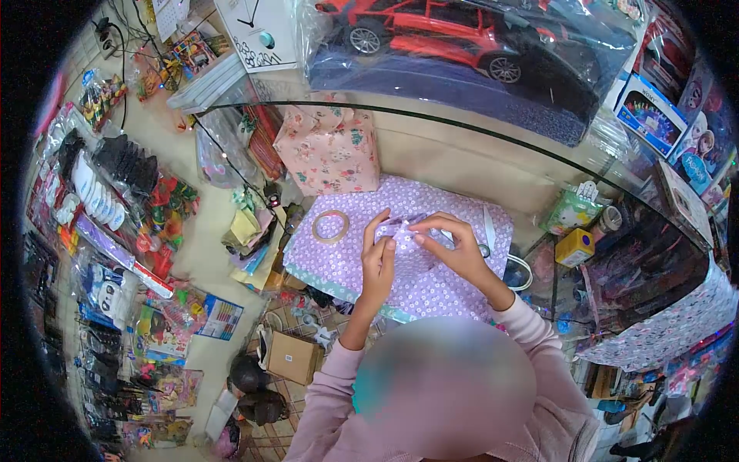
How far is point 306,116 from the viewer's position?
0.442m

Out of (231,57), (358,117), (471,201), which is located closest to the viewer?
(231,57)

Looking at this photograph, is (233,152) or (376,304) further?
(233,152)

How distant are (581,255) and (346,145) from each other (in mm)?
591

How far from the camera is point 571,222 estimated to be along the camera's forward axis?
42.8 cm

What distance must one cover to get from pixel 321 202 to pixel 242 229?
0.591 meters

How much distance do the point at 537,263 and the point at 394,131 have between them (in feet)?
1.889

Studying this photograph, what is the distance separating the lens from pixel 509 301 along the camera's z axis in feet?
1.073

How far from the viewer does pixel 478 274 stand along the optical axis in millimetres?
317

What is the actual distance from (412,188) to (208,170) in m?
0.650

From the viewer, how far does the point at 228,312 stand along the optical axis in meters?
1.060

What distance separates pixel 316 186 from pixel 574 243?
650 millimetres

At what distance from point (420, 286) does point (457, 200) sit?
0.232m

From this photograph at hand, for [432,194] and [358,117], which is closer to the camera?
[358,117]

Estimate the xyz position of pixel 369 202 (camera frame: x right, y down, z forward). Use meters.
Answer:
(-0.041, -0.068, 0.600)

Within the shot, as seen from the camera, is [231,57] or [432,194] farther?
[432,194]

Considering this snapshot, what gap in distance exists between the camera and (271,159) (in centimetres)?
56.7

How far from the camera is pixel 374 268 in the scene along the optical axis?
1.153ft

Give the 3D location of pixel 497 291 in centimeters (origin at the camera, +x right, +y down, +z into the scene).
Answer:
(17.1, 9.5, 32.2)

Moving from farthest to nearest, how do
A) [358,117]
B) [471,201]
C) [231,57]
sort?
[471,201], [358,117], [231,57]

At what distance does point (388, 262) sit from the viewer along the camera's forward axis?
35.0cm

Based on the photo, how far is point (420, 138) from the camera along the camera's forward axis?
20.74 inches

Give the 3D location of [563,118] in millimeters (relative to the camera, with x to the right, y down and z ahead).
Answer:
(124, -77, 116)
